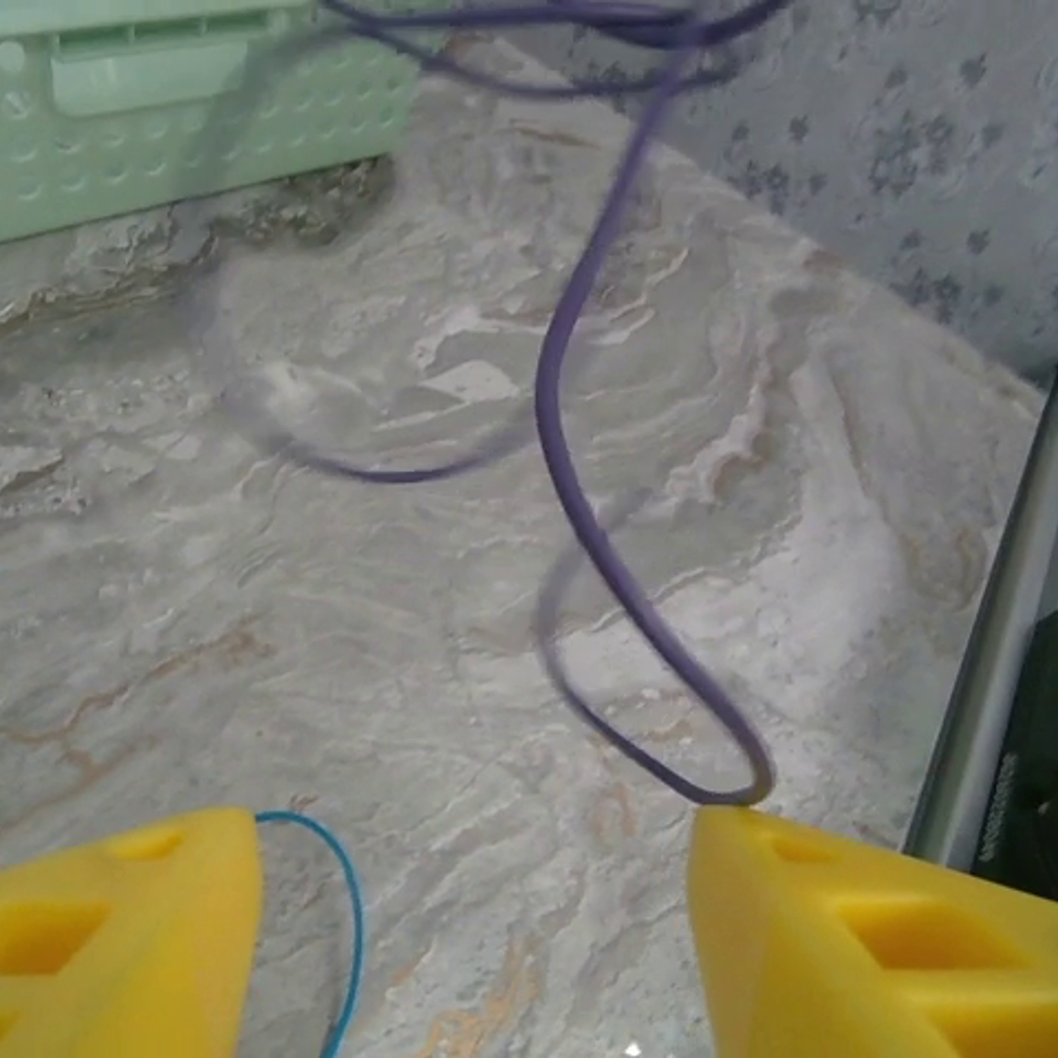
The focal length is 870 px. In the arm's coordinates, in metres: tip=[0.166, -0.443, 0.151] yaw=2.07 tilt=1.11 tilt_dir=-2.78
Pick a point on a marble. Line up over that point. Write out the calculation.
Marble: pixel (594, 508)
Spot straight below the gripper: (310, 1022)
Error right in the picture: about 0.080 m
Error up in the picture: about 0.161 m
Picture right, in the arm's axes = (cos(yaw), sin(yaw)) = (cos(2.07), sin(2.07)) = (-0.479, 0.878)
Picture up, in the arm's axes = (-sin(yaw), cos(yaw)) = (-0.878, -0.479)
Move = error right * picture right + error up * picture up = 0.080 * (-0.479, 0.878) + 0.161 * (-0.878, -0.479) = (-0.180, -0.007) m
Goal = tip + move = (0.166, -0.443) + (-0.180, -0.007) = (-0.014, -0.450) m
Length of the move = sqrt((-0.180)^2 + (-0.007)^2) = 0.180 m
Lined up to begin with (within 0.02 m)? 0.180 >= 0.02, so no
